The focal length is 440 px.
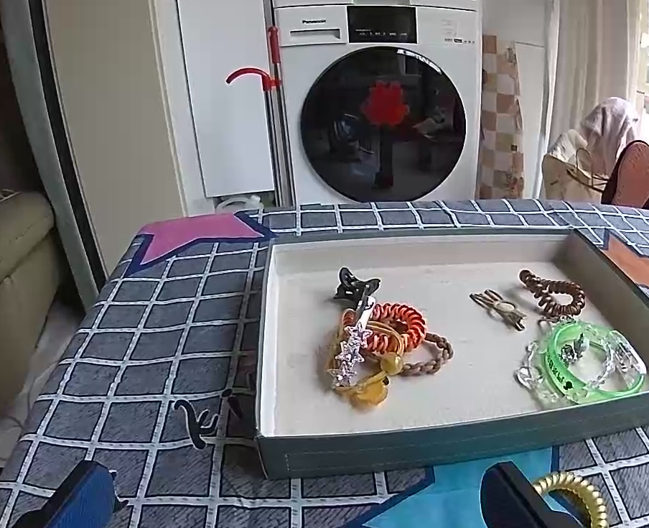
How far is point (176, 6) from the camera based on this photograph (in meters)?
1.054

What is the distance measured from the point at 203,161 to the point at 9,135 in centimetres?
58.8

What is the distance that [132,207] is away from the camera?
1.018 metres

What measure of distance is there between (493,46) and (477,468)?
1374 millimetres

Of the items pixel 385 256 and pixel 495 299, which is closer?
pixel 495 299

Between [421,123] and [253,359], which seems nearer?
[253,359]

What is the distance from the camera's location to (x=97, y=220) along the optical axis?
1020 millimetres

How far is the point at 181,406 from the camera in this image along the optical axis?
0.256 metres

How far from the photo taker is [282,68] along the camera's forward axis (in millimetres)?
1159

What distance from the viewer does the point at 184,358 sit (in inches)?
11.57

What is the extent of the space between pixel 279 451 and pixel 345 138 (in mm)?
1171

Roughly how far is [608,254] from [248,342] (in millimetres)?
386

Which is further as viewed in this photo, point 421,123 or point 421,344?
point 421,123

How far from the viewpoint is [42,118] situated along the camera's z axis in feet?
2.885

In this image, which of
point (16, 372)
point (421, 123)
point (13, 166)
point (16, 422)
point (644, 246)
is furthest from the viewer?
point (421, 123)

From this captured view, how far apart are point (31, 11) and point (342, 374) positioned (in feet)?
3.544

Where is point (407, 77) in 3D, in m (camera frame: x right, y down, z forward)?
(0.241, -0.545, 1.191)

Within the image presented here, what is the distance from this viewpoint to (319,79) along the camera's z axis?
3.870 feet

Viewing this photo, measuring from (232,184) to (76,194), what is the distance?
490 mm

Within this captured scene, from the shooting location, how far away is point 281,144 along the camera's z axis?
1082mm

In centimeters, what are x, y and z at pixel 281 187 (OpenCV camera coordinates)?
(-10.8, -19.9, 113.1)

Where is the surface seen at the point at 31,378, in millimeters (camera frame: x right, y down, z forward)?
(-819, 292, 1011)

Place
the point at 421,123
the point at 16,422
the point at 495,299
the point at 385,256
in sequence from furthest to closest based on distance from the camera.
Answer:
the point at 421,123, the point at 16,422, the point at 385,256, the point at 495,299
